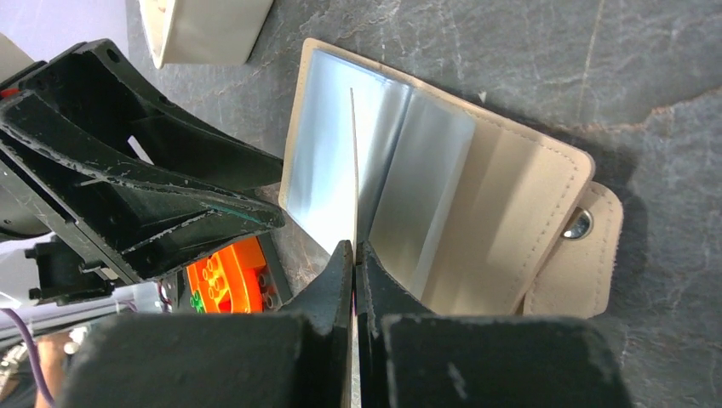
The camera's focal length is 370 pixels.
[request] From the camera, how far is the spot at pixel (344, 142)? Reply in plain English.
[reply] The distance from the camera to the spot at pixel (344, 142) is 7.1 inches.
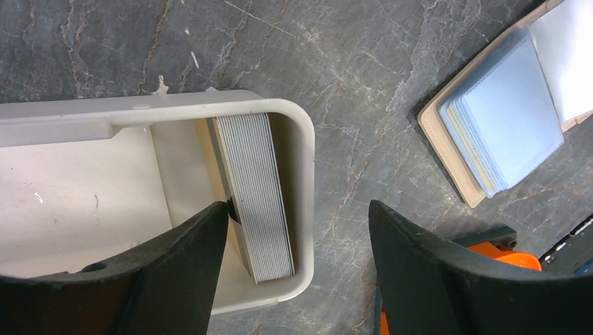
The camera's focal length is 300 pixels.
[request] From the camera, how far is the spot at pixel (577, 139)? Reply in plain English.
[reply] The distance from the camera to the spot at pixel (577, 139) is 9.6 inches.
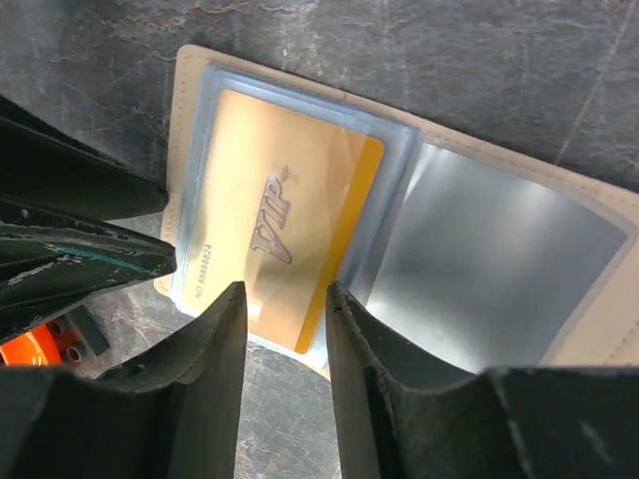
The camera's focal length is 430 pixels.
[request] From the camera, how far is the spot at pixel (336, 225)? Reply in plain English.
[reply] The distance from the camera to the spot at pixel (336, 225) is 5.6 inches.
